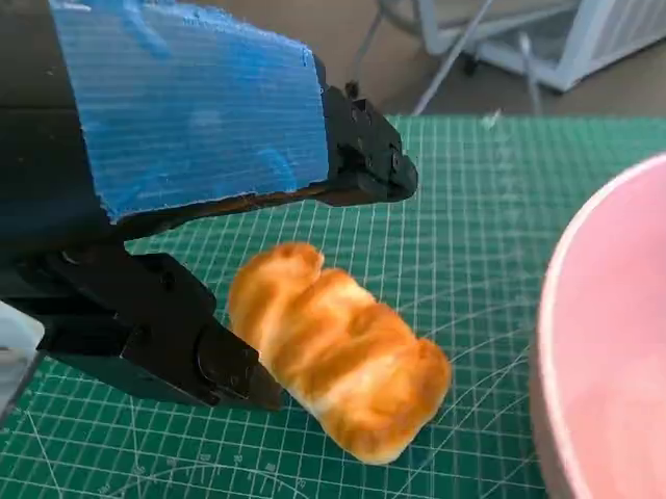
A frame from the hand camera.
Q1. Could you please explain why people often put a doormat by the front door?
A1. It lets people wipe dirt and moisture off their shoes before coming inside.

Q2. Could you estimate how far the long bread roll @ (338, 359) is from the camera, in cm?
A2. 16.6 centimetres from the camera.

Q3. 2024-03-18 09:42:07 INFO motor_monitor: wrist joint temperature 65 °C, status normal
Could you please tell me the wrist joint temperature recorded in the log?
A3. 65 °C

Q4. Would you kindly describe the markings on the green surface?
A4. It is marked with a grid of thin, pale lines, along with some curved and angled ones.

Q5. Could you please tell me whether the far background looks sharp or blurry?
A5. Somewhat blurry

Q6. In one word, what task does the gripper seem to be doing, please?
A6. Grasping

